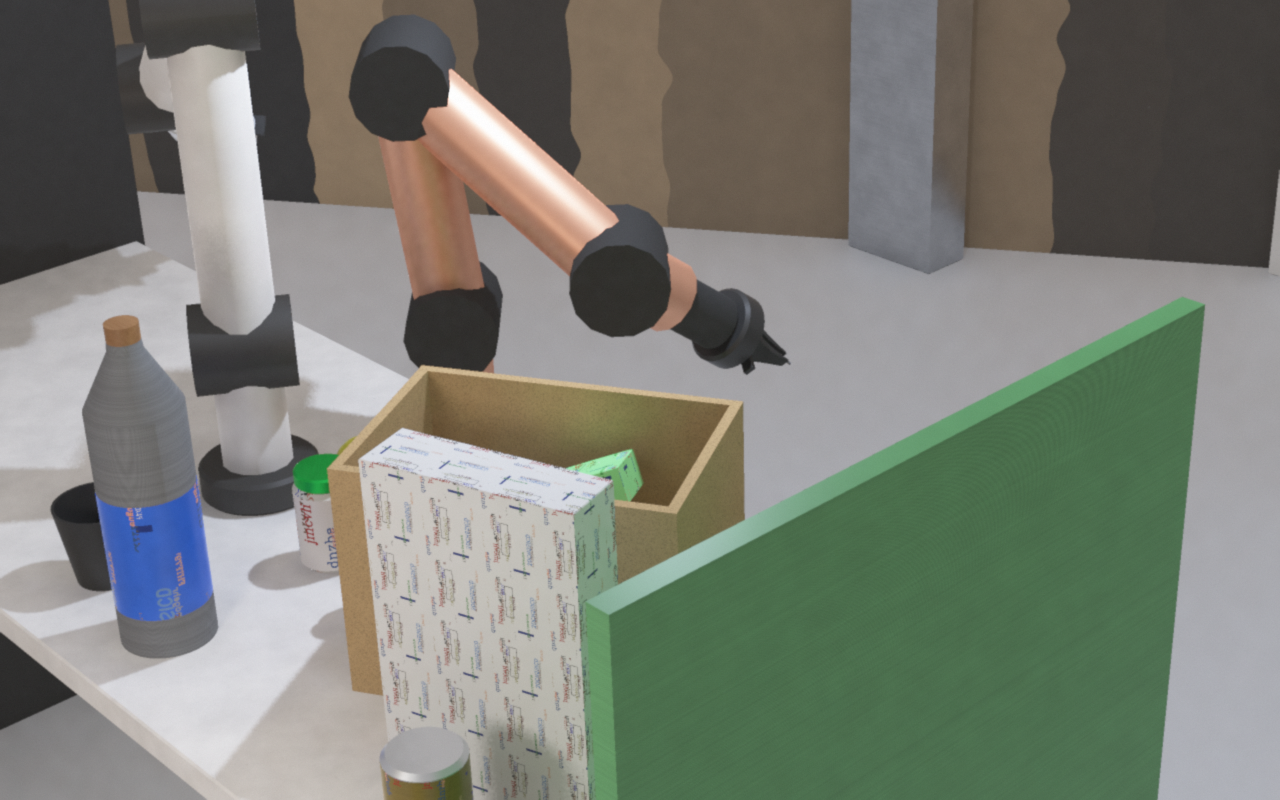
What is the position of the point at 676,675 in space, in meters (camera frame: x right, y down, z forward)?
(0.022, 0.164, 1.252)

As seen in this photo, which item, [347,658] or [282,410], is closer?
[347,658]

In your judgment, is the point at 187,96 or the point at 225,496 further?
the point at 225,496

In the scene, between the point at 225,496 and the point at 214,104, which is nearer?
the point at 214,104

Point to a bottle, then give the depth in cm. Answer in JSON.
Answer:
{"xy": [148, 500], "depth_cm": 181.6}

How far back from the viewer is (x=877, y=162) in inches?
163.18

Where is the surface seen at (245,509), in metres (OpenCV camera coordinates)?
(-0.394, 0.109, 2.105)

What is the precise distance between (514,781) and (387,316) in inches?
97.81

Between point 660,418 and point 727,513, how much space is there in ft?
0.343

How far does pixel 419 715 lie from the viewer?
1.666 meters

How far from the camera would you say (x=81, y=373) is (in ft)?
7.945

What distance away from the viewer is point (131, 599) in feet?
6.115

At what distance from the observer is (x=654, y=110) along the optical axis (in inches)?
169.28

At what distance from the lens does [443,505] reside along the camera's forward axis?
5.106 ft

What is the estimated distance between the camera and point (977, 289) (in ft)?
13.368

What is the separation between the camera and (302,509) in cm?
197.8

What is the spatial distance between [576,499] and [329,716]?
0.411 meters

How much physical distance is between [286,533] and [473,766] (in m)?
0.499
